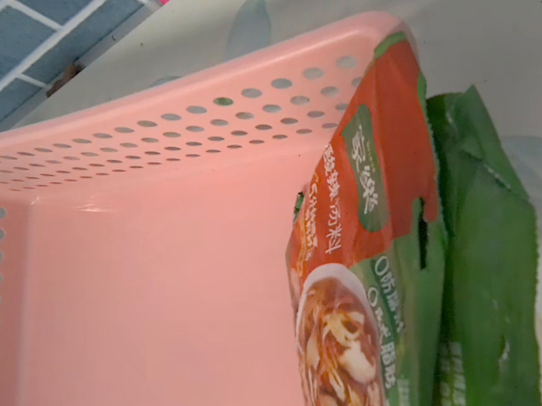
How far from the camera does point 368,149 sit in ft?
0.401

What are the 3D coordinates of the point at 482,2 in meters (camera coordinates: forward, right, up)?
(0.214, 0.112, 0.099)

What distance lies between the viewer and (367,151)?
4.85 inches

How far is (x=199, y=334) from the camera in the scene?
0.272m

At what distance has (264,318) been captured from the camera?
0.817 feet

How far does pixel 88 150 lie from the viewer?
263 mm

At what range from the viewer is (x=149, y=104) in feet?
0.684

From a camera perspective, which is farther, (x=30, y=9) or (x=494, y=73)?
(x=30, y=9)

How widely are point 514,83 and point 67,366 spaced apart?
0.335 metres

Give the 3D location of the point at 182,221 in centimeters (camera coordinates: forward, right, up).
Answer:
(29.4, -5.4, -1.2)

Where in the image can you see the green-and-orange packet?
(360,308)

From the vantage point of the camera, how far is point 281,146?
25.0cm

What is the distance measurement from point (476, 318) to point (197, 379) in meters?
0.215

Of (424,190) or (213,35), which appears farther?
(213,35)

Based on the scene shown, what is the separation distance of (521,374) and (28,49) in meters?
0.422

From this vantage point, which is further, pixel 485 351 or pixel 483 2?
pixel 483 2

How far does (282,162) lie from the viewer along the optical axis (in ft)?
0.851

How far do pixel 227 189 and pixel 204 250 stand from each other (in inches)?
1.51

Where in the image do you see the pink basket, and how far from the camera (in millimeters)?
[136, 294], 304 millimeters
